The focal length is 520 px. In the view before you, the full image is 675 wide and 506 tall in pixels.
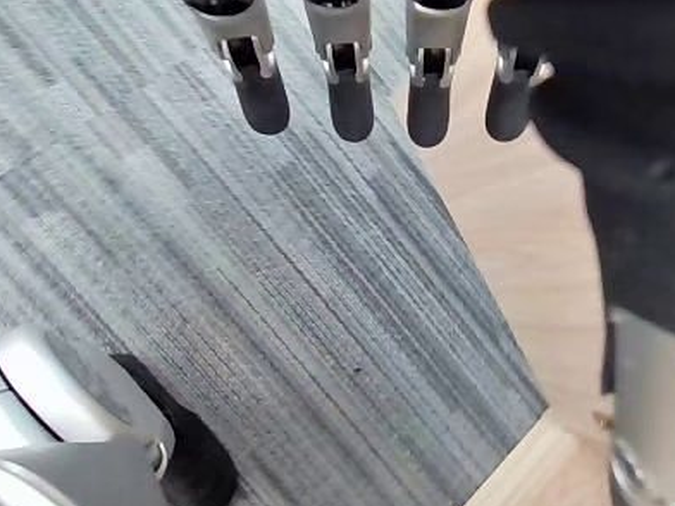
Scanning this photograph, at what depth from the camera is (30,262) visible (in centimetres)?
55.7

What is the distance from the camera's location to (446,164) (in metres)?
0.527

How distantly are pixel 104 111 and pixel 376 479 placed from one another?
495 millimetres

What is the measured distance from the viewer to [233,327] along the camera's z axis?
23.06 inches

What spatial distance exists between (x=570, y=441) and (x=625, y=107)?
63.9cm

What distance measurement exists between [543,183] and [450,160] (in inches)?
5.39

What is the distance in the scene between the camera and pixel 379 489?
23.69 inches

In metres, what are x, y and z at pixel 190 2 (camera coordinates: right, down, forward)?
(-0.031, -0.054, 0.117)

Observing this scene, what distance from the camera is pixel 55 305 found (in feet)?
1.833

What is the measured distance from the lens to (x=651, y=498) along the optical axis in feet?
0.206

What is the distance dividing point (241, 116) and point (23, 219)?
23.6 centimetres

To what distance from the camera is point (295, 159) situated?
61.1 centimetres

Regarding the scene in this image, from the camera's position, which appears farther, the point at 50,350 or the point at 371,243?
the point at 371,243

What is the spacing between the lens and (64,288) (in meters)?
0.561

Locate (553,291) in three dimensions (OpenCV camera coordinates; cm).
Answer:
(20.1, 3.6, 46.6)

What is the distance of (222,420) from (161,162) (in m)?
0.280

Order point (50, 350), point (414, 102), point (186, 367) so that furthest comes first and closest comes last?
1. point (186, 367)
2. point (50, 350)
3. point (414, 102)

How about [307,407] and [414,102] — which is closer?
[414,102]

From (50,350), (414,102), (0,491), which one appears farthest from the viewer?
(50,350)

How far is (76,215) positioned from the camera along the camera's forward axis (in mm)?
567

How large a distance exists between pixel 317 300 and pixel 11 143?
13.42 inches

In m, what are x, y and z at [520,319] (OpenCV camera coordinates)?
(0.200, 0.072, 0.551)

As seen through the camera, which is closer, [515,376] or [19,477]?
[19,477]
